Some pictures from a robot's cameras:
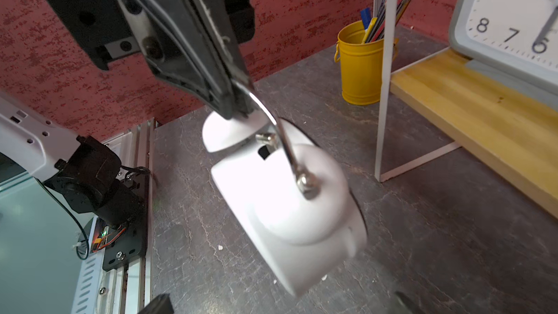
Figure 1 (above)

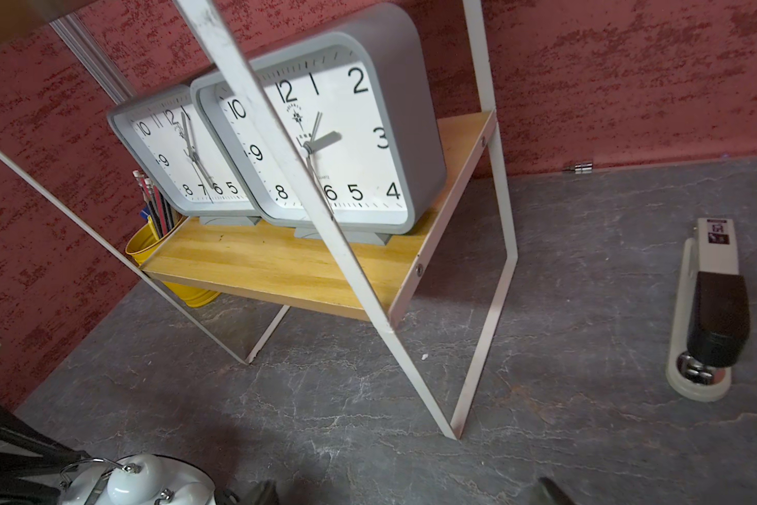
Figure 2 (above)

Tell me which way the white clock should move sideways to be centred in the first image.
left
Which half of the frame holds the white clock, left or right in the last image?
left
